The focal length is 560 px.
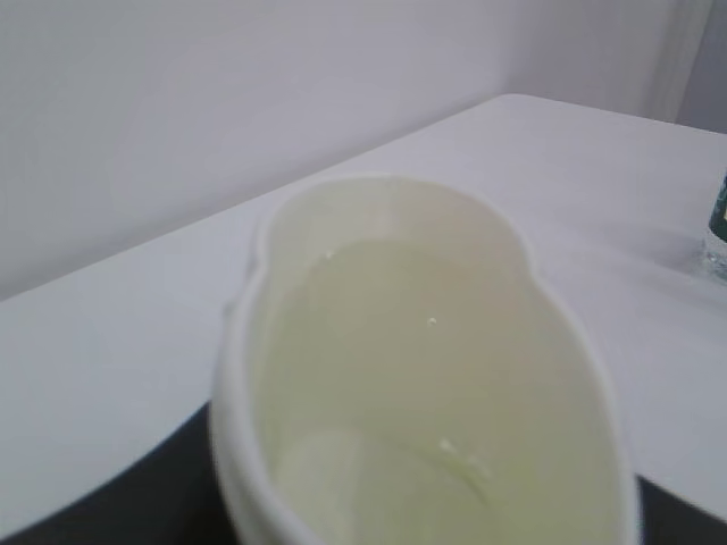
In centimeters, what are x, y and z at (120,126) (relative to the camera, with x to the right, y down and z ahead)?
(-15.1, -7.9, 35.0)

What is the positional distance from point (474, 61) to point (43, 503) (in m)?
0.595

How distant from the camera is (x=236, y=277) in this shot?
0.344 meters

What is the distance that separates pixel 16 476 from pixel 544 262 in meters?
0.306

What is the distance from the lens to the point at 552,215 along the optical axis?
0.436 m

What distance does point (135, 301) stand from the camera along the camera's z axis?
0.318 m

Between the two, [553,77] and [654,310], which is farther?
[553,77]

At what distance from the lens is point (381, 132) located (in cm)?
56.1

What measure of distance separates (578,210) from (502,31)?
0.327 m

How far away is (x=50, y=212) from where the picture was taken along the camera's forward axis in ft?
1.120

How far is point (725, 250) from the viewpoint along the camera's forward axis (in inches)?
14.05

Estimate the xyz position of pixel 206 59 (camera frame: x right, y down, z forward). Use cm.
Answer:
(-10.5, -12.9, 37.4)

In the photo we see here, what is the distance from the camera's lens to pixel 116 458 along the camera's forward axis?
8.75 inches

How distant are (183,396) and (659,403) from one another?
0.708ft

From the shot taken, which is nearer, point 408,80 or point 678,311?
point 678,311

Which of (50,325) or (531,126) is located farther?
(531,126)

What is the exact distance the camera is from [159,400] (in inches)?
9.87

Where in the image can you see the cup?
[420,342]
